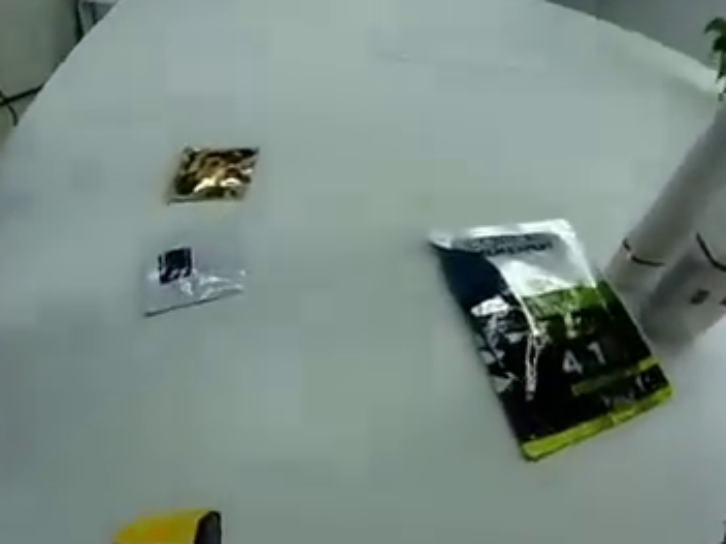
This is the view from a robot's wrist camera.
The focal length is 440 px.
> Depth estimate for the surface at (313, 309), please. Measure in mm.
243mm
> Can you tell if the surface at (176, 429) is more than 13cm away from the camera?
yes
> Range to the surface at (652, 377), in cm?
22.6cm
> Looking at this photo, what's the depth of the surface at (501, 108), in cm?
43.6cm
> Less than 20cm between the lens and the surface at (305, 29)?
no
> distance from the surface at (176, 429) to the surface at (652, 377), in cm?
27.8cm
